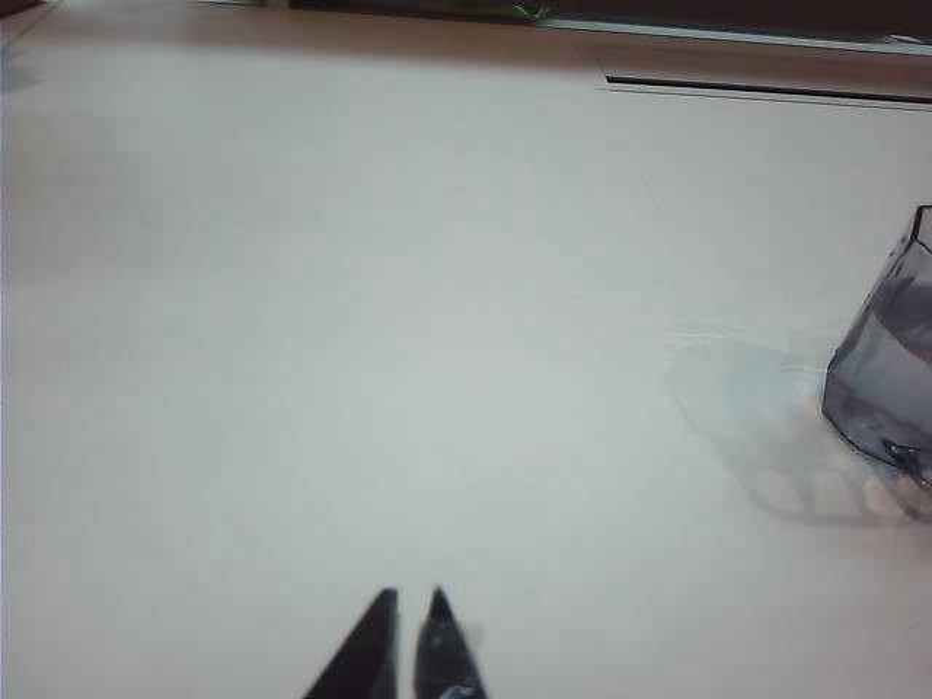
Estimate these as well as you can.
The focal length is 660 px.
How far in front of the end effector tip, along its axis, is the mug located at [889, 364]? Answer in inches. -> 7.2 in
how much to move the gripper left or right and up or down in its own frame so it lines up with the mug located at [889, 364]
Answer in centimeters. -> right: 18.4 cm and down: 6.4 cm
